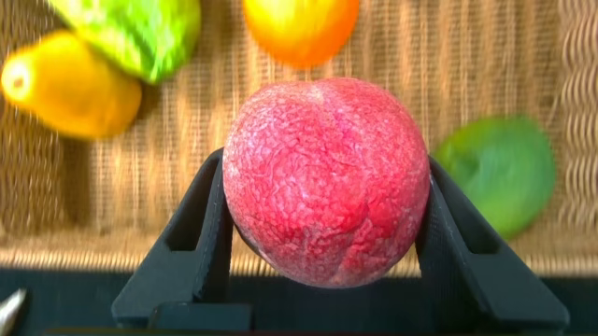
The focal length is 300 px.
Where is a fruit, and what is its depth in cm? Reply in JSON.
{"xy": [327, 167], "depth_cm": 8.6}
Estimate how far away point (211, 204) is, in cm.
10.1
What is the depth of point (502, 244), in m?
0.087
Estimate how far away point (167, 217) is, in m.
0.242
